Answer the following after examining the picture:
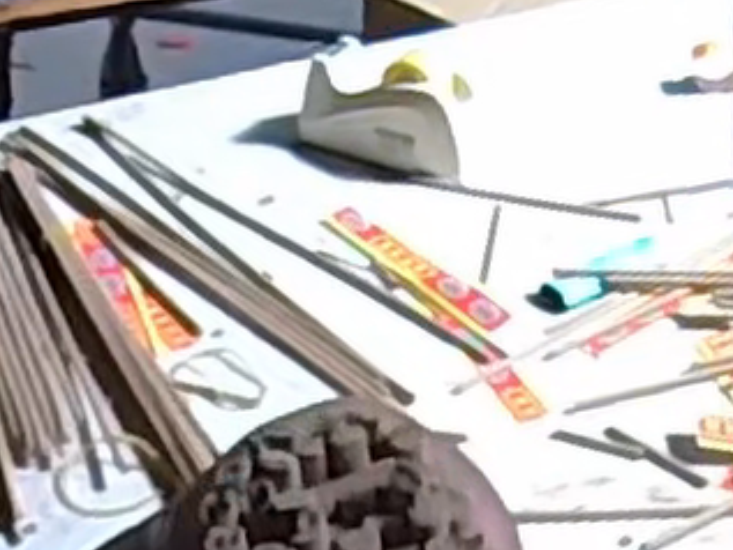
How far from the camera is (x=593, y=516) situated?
0.705m

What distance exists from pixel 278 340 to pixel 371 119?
0.600ft

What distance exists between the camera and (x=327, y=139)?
965 millimetres

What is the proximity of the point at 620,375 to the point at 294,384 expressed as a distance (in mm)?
160

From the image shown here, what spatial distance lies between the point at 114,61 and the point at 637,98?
2.460ft

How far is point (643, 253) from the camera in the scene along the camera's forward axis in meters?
0.876

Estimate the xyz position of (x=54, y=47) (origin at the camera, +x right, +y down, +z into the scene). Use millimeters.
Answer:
(-365, -269, 1920)

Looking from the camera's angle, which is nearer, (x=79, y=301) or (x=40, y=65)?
(x=79, y=301)

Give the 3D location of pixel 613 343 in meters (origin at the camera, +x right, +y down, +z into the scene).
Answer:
(0.126, 0.035, 0.810)

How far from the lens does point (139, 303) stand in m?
0.848

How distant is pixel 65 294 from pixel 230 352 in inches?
4.01

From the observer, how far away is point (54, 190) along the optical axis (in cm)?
93.7

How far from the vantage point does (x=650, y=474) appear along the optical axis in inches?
28.61

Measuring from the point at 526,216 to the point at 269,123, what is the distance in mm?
190

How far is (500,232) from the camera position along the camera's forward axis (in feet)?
2.933

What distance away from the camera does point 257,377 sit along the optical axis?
79.4 cm

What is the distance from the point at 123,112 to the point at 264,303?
23.2 cm

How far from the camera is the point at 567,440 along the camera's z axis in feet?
2.462

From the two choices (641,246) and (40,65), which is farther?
(40,65)

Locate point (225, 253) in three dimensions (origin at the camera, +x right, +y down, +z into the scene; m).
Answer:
(-0.076, -0.013, 0.888)
